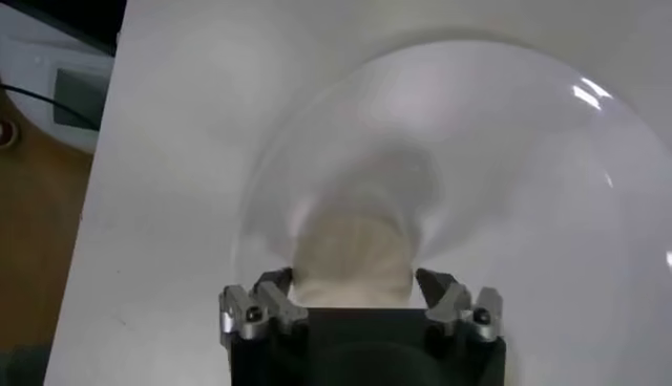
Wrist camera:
> I'd like the distance from the camera to the spot at (547, 369). Measure in inches. Use a full sentence.
The estimated depth of the spot at (547, 369) from the camera is 9.6 inches.
> distance from camera to the flat round white plate at (546, 158) in inches? Use a full sentence.
From the viewpoint of this photo, the flat round white plate at (546, 158) is 9.7 inches away.
> How much distance separates the camera from the spot at (566, 190) in inches? Use a full sentence.
The photo places the spot at (566, 190) at a depth of 9.7 inches.
> How far back from the lens is the spot at (440, 60) in inches? Use a full sentence.
The scene depth at the spot at (440, 60) is 9.3 inches.
> I'm trying to figure out if the spot at (48, 189) or the spot at (501, 276) is closer to the camera. Which? Use a full sentence.
Comparing how far the spot at (48, 189) and the spot at (501, 276) are from the camera, the nearer is the spot at (501, 276).
